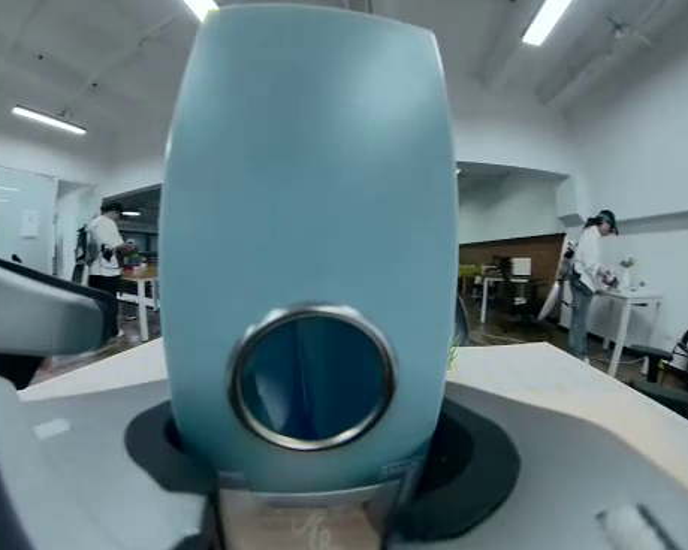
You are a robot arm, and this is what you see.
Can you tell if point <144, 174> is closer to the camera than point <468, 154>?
No
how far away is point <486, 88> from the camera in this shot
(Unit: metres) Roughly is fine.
2.1m
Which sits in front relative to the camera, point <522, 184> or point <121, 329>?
Point <121, 329>
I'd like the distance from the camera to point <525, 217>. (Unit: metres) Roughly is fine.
3.3m
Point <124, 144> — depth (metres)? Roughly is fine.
2.7m
